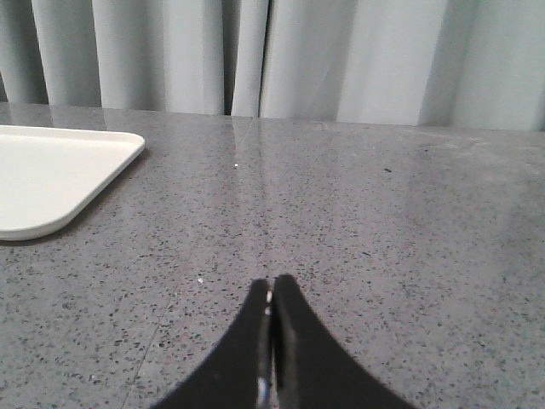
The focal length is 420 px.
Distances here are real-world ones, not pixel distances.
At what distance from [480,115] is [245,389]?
0.662 m

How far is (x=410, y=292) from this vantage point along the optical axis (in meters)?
0.259

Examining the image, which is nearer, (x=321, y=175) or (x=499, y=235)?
(x=499, y=235)

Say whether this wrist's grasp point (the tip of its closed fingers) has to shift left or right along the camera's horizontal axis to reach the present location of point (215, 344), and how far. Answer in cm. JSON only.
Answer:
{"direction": "left", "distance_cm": 3.1}

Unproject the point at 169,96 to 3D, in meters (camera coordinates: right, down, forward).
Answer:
(-0.155, -0.150, 0.647)

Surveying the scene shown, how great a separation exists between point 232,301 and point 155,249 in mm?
78

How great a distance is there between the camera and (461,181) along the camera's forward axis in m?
0.427

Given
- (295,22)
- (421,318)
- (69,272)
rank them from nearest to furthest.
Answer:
(421,318) → (69,272) → (295,22)

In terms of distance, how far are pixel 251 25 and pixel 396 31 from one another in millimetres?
198

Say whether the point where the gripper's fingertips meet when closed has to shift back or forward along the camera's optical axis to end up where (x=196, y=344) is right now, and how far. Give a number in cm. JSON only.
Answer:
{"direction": "forward", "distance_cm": 9.7}

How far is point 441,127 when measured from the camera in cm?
61.3

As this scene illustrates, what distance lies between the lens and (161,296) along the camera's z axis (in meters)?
0.246

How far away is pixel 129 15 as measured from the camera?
59.8 centimetres

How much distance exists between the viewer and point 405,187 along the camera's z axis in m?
0.406

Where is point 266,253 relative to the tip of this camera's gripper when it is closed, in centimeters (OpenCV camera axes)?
(-0.6, 0.9, 17.5)

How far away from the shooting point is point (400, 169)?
45.3 cm

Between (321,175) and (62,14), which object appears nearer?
(321,175)

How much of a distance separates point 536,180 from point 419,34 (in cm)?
25.1

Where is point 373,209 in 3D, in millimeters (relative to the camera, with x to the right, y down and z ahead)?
(89, 13, 362)

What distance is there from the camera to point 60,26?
1.992 feet

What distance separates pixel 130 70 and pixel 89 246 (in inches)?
16.23

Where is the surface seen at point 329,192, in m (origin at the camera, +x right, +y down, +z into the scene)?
(0.055, -0.002, 0.390)

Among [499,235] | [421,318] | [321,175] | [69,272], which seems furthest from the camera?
[321,175]

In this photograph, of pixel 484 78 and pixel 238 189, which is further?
pixel 484 78

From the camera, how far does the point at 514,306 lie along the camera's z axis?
252 millimetres

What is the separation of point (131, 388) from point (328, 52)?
53.8 cm

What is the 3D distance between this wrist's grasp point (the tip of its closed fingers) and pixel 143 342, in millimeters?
126
